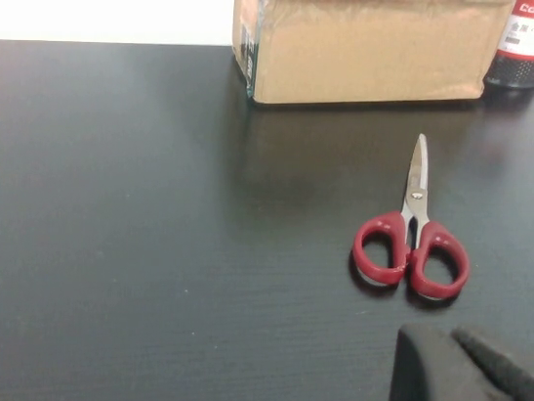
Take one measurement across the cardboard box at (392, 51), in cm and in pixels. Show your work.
Physical size ~ 21.1 cm
Opposite edges: (234, 51), (495, 51)
Size in pixels = 495 - 234 = 261 px
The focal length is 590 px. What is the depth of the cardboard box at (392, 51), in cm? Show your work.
Distance from the camera = focal length * physical size / size in pixels = 590 * 21.1 / 261 = 47.7 cm
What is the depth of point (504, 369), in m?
0.091
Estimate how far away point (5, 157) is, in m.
0.387
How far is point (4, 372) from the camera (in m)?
0.263
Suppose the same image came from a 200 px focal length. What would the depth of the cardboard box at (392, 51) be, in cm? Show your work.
Distance from the camera = focal length * physical size / size in pixels = 200 * 21.1 / 261 = 16.2 cm
